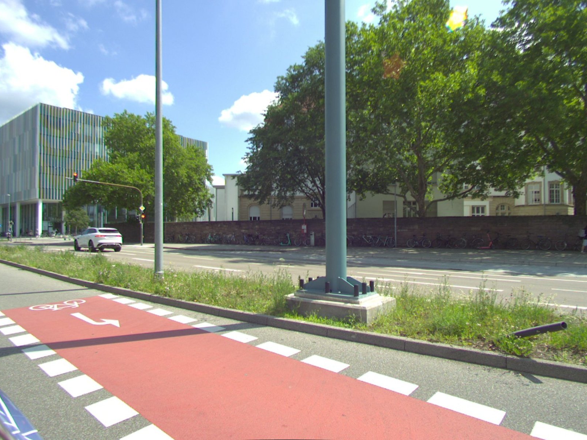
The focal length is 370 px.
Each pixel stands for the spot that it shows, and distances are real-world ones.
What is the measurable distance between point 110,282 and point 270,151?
66.1 ft

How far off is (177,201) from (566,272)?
45449 millimetres

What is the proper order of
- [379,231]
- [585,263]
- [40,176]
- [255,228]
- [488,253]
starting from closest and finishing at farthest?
[585,263], [488,253], [379,231], [255,228], [40,176]

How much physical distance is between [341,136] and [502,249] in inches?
917

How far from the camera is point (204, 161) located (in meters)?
46.6

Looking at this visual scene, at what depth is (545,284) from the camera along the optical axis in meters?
10.7

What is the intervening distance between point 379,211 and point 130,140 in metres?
31.2

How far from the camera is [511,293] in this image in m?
8.72

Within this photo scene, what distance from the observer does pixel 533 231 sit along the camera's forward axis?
2373 centimetres

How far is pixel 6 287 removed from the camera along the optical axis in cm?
904

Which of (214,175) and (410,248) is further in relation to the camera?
(214,175)

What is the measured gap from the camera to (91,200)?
43059 millimetres

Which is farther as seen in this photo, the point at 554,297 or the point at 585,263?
the point at 585,263

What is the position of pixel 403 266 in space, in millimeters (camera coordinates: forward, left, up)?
(17774, -5318, -2172)

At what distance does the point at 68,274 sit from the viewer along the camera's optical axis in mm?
10078

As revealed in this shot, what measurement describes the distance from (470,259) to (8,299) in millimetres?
18273

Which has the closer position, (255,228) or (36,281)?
(36,281)

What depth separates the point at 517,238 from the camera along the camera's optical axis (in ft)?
79.2

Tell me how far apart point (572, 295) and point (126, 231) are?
152 ft

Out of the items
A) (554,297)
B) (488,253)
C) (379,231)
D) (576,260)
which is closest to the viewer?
(554,297)

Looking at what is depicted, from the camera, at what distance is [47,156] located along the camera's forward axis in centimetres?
7833

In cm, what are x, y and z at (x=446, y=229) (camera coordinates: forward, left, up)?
(2596, -1078, -63)

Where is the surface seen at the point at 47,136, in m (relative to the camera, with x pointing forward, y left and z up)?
(78.21, 52.98, 17.54)
